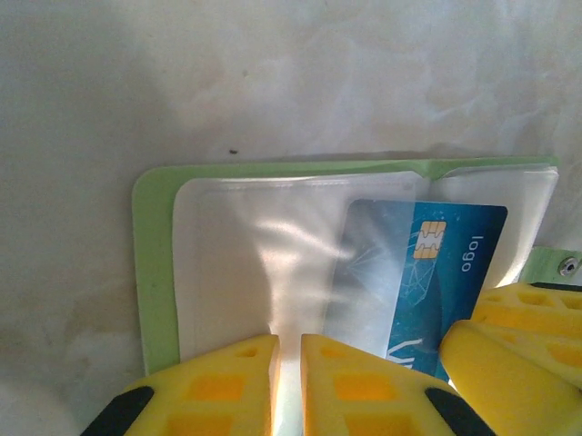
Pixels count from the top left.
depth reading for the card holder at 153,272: 0.070 meters
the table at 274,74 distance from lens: 0.069 meters
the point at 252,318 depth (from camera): 0.085 meters
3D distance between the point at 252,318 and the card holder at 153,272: 0.027 meters
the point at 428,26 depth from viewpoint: 0.085 meters
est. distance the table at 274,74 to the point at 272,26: 0.008 meters
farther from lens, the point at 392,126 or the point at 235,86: the point at 392,126
